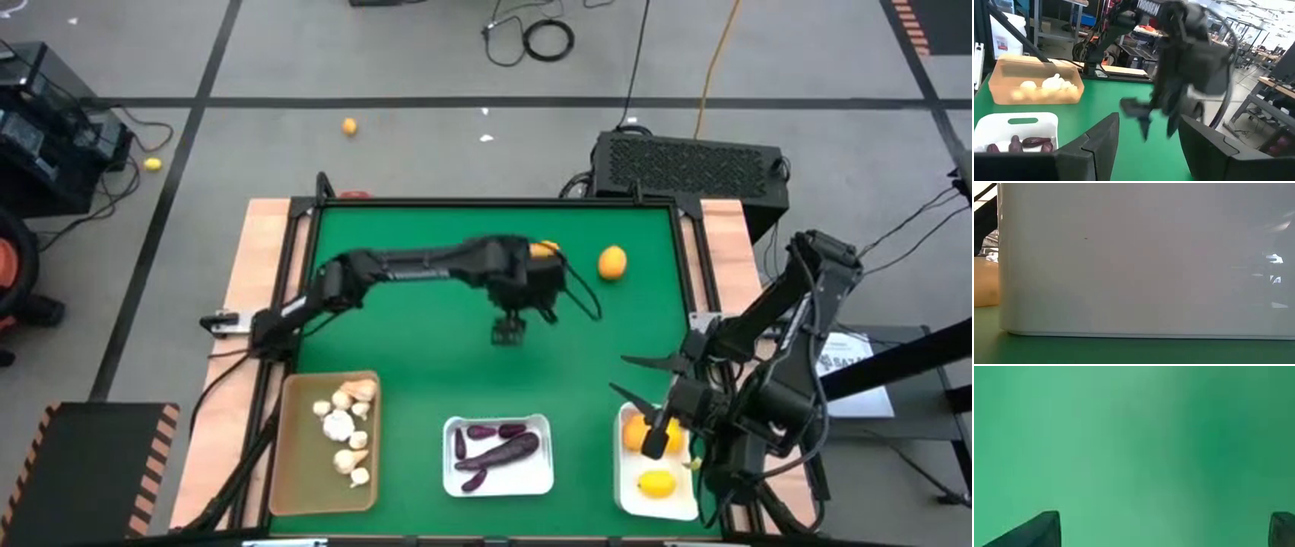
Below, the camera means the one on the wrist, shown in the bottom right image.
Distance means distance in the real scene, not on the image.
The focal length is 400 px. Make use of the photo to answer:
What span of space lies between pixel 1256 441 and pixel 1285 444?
0.051 feet

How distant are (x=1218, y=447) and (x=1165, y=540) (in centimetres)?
6.2

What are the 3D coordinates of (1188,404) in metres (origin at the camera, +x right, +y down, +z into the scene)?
(0.029, -0.028, 0.219)

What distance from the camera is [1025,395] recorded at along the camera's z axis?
0.230 meters

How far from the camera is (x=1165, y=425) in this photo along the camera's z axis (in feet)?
0.728

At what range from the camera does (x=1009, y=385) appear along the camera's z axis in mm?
230

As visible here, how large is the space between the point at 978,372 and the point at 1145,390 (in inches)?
3.85

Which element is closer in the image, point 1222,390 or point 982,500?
point 1222,390

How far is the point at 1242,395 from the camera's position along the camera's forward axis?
0.702ft

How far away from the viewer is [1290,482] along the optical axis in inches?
8.58

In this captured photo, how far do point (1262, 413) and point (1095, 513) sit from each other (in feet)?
0.360

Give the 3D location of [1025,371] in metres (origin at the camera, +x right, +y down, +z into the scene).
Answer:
(-0.062, -0.048, 0.227)

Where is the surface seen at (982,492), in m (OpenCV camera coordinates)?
(-0.093, 0.022, 0.243)

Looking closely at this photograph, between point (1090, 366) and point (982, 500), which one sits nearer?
point (1090, 366)

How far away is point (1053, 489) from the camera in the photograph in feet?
0.775

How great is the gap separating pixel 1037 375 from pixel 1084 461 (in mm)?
55

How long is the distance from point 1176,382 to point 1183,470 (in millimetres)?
48

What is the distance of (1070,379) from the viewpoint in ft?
0.738

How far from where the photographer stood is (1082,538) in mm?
239

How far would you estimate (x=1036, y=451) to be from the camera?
23.4 cm
